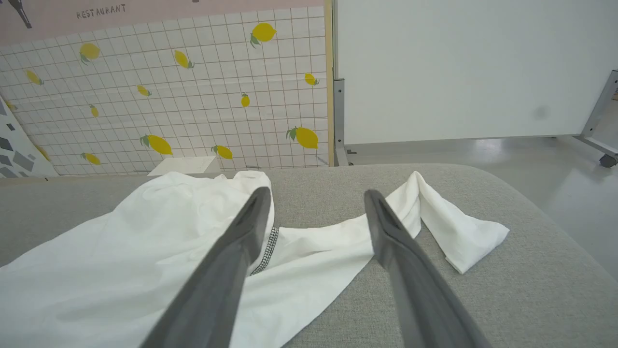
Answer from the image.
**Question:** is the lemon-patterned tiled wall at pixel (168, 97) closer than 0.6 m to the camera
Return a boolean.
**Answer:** False

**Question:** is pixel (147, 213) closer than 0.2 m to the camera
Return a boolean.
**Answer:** False

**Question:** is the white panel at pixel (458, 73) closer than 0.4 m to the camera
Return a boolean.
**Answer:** False

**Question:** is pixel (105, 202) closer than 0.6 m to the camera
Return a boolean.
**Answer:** True

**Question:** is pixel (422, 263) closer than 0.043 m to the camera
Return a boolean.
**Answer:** False

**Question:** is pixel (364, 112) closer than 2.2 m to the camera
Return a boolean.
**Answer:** True

